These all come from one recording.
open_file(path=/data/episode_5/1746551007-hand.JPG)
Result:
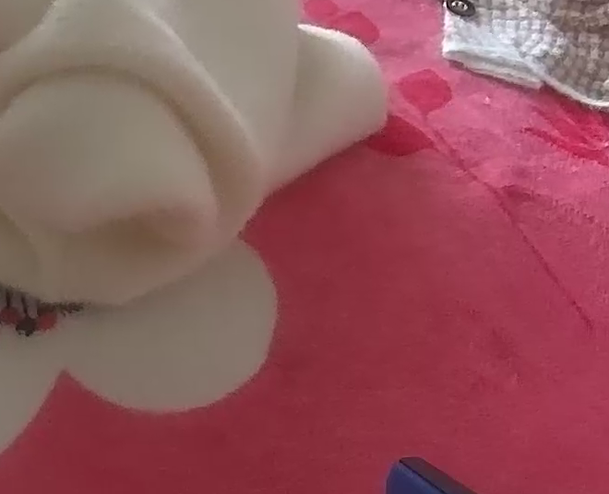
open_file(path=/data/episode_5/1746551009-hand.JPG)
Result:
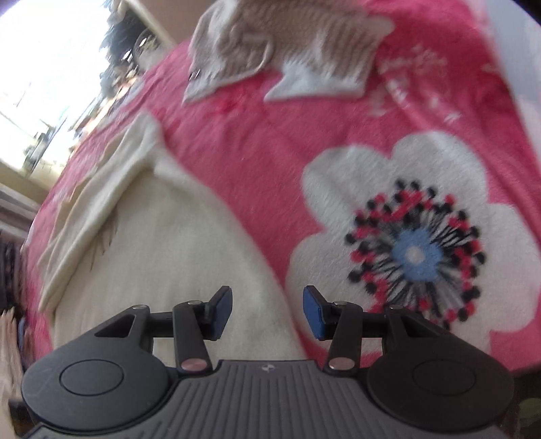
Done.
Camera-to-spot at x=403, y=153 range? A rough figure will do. about 21 centimetres
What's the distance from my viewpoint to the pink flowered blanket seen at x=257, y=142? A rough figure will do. about 29 centimetres
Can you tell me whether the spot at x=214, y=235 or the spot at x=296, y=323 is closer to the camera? the spot at x=296, y=323
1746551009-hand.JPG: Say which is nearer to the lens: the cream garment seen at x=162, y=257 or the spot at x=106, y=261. the cream garment seen at x=162, y=257
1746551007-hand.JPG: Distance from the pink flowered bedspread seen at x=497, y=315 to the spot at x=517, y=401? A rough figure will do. about 5 centimetres
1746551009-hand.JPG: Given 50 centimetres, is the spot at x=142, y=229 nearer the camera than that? yes
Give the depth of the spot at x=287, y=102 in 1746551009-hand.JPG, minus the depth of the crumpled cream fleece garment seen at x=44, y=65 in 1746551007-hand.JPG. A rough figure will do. 8 centimetres
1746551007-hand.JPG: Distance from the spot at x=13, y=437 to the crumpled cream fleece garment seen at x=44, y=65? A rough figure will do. about 14 centimetres
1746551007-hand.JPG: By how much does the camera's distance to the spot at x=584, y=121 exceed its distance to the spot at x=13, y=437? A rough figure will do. about 25 centimetres
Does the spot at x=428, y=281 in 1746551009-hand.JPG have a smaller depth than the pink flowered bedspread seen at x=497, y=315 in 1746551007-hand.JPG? yes
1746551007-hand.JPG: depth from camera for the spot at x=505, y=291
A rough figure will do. about 34 centimetres
